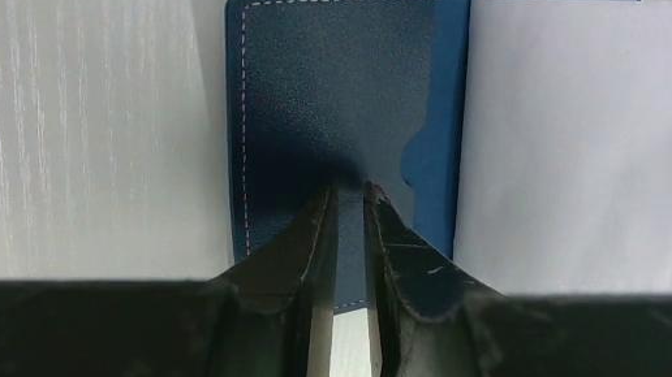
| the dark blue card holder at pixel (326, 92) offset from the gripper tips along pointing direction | 1.6 cm |
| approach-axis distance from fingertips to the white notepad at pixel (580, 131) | 1.1 cm |
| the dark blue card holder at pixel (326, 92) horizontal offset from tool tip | Left: 0.6 cm |
